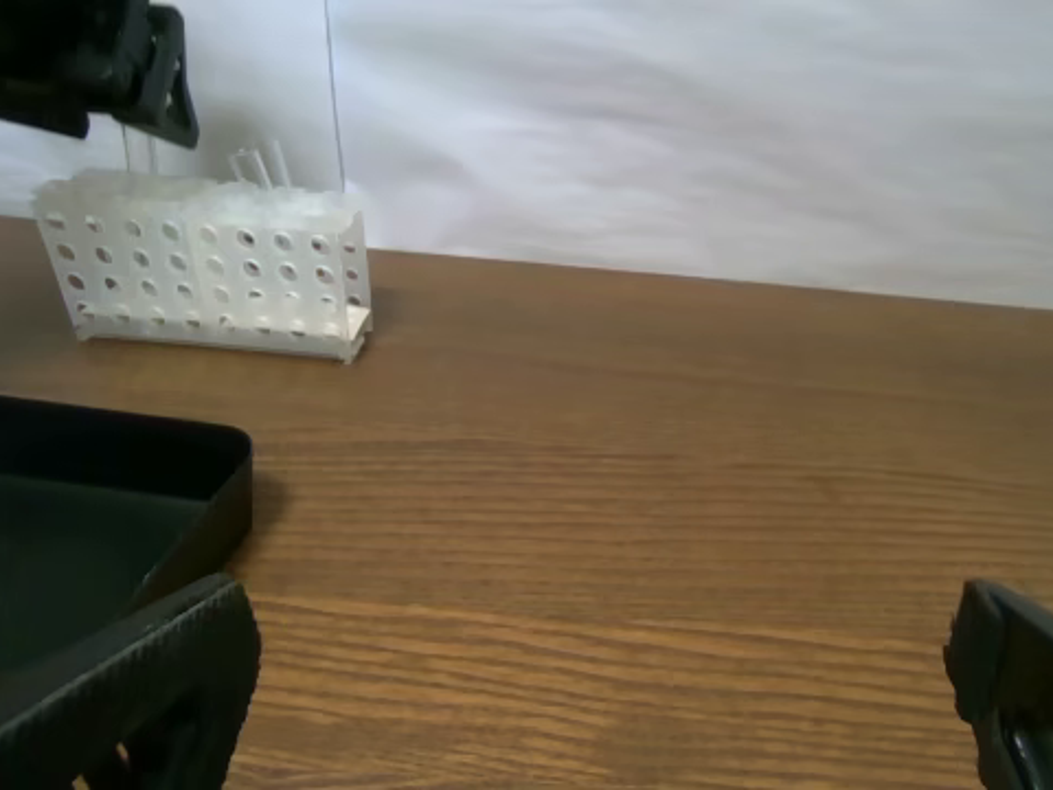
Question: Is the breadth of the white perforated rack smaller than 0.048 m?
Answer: no

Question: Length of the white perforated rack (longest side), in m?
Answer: 0.185 m

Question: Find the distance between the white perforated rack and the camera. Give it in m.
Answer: 0.432 m

